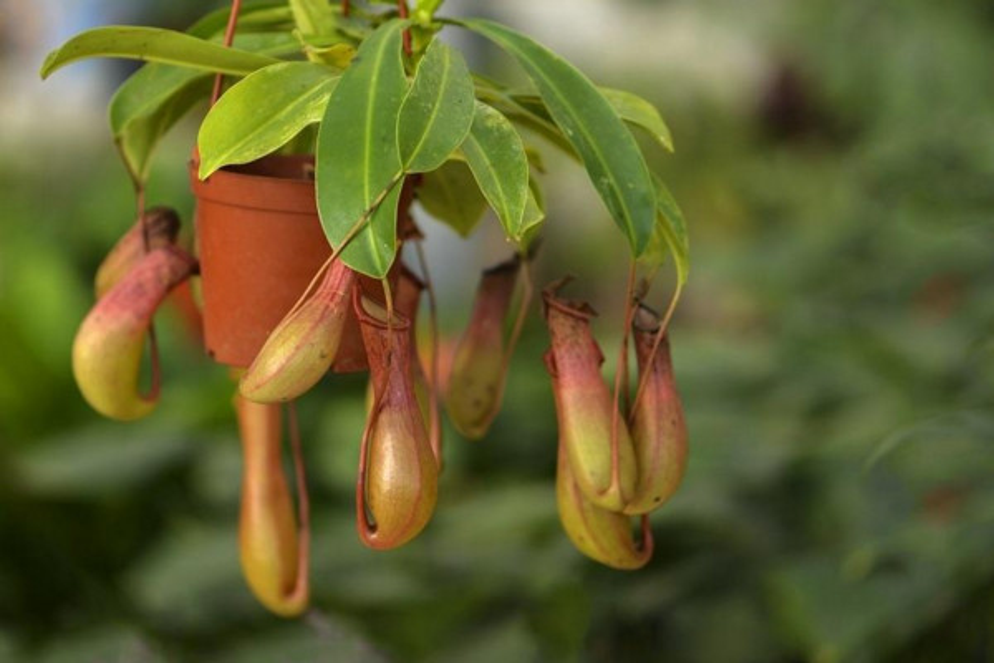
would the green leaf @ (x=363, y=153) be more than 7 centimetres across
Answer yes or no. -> No
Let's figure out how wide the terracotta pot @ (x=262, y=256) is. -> 10.8 centimetres
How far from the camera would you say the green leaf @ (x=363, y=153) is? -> 92.3 centimetres
